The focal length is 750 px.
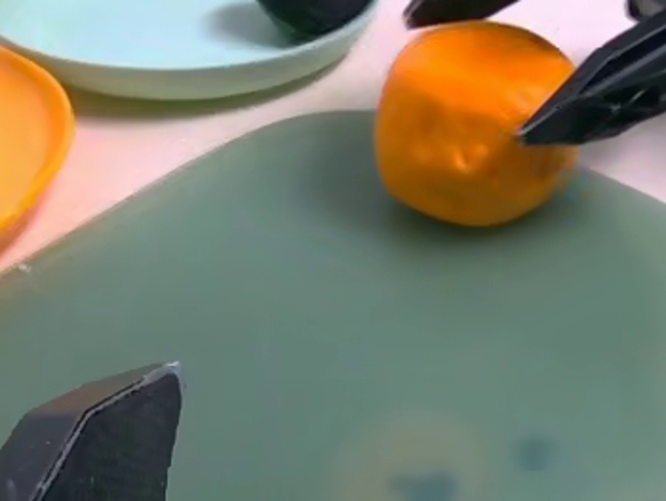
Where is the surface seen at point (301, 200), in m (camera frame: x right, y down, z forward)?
(-0.011, -0.018, 0.284)

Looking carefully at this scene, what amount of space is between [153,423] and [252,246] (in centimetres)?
17.3

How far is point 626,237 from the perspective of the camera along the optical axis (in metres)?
0.259

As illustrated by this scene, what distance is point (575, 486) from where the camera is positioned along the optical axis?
183 mm

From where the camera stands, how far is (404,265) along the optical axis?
251 mm

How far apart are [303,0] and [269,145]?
9.5 centimetres

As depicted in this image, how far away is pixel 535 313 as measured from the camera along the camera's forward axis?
9.10 inches

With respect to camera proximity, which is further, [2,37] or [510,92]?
[2,37]

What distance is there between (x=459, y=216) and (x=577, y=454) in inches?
3.66

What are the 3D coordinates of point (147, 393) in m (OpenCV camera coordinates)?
(-0.022, 0.017, 0.091)

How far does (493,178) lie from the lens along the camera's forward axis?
23.8 centimetres

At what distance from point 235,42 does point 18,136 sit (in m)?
0.119

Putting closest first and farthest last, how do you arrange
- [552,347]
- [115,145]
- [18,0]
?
[552,347] → [115,145] → [18,0]

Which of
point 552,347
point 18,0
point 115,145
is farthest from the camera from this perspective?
point 18,0

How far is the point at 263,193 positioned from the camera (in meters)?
0.289

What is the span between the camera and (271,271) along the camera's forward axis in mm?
253

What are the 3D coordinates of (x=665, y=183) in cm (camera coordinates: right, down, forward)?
(13.0, -2.6, 28.9)

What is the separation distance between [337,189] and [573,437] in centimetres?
13.4

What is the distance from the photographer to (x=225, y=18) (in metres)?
0.410

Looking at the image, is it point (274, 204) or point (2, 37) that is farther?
point (2, 37)

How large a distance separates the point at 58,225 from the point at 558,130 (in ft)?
0.582

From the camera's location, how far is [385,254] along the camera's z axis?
25.6cm

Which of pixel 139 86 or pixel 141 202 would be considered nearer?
pixel 141 202
